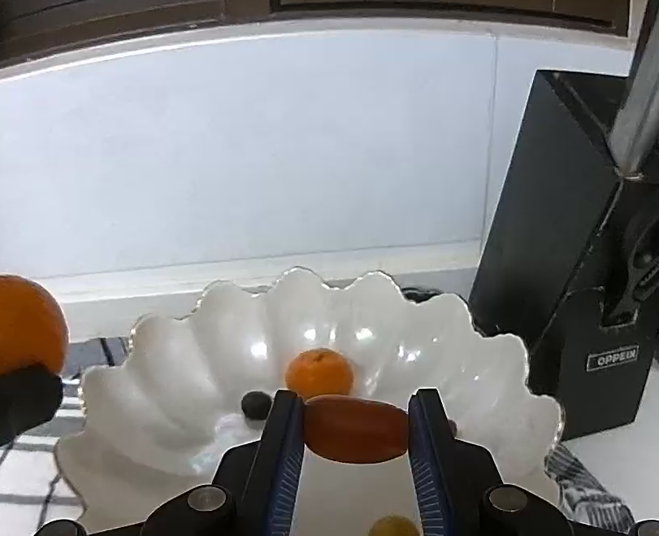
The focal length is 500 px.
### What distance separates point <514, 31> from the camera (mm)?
approx. 371 millimetres

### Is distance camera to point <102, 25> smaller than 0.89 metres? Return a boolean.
true

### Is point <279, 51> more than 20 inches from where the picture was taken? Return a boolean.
false

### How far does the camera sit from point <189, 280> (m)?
approx. 0.42 metres

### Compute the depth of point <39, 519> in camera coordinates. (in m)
approx. 0.26 metres

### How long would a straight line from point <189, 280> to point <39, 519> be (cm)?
approx. 24 centimetres

